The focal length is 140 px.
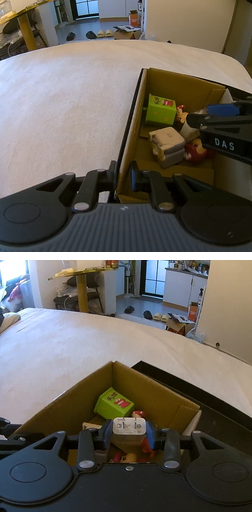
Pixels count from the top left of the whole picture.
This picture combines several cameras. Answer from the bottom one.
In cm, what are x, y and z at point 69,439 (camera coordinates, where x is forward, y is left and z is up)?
(8.5, 3.8, -3.5)

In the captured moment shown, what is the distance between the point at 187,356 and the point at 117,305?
2.147 meters

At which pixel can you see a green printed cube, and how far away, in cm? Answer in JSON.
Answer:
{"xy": [114, 404], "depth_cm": 21.3}

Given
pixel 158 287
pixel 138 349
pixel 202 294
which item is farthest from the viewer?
pixel 158 287

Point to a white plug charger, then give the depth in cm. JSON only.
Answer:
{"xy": [129, 427], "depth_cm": 12.7}

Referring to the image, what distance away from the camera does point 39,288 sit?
3.654 feet

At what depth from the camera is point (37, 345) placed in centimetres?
46.6

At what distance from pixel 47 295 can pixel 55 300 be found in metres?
0.139

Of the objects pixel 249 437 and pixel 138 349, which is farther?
pixel 138 349

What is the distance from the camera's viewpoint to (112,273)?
1.346 metres

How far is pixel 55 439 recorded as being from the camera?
0.077 metres

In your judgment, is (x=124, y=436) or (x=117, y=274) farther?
(x=117, y=274)

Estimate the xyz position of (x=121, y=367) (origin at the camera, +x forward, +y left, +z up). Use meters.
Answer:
(0.216, 0.007, 0.028)

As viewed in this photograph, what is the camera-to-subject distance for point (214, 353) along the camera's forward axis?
42.5cm

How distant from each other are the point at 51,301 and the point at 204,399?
179.8 cm

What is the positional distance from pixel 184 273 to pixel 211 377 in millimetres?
2333

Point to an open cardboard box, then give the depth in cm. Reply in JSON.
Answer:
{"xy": [145, 384], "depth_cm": 20.2}

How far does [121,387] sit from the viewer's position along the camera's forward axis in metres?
0.234

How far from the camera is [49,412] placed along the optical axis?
160 mm

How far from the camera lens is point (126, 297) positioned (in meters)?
2.577
